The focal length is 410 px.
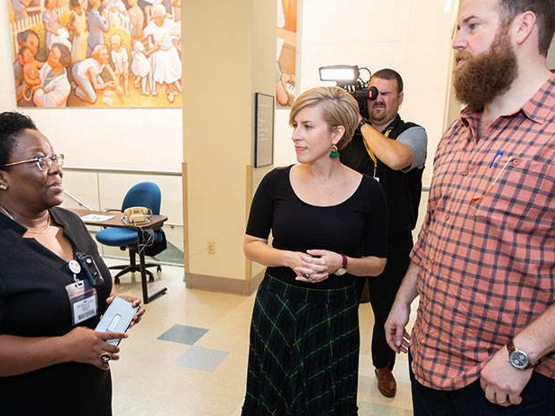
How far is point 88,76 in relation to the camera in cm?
736

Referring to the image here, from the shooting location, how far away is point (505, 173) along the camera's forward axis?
1.06 metres

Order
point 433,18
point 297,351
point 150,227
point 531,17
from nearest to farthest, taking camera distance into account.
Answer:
1. point 531,17
2. point 297,351
3. point 150,227
4. point 433,18

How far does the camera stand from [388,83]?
7.75ft

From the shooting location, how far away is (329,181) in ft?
5.32

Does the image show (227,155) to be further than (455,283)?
Yes

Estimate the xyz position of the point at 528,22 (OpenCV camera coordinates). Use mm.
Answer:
(639, -469, 1067)

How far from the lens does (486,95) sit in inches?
45.1

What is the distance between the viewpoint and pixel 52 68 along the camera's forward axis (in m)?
7.53

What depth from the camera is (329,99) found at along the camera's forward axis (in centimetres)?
157

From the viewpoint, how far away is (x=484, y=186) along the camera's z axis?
1.10 metres

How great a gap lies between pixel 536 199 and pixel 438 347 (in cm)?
50

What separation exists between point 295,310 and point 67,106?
24.8 feet

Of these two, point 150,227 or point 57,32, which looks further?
point 57,32

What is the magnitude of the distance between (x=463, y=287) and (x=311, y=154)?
719 mm

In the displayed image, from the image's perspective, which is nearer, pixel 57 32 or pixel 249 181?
pixel 249 181

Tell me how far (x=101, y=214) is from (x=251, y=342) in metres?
3.50

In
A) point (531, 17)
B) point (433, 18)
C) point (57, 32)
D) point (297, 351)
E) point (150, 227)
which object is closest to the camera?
point (531, 17)

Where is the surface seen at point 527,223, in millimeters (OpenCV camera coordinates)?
(626, 41, 1018)

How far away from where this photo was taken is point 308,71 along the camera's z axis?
5762 millimetres

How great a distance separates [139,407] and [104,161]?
6.05 metres

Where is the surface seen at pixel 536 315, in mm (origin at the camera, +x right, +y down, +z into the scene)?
(669, 279, 1035)

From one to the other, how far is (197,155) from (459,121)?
10.8 feet
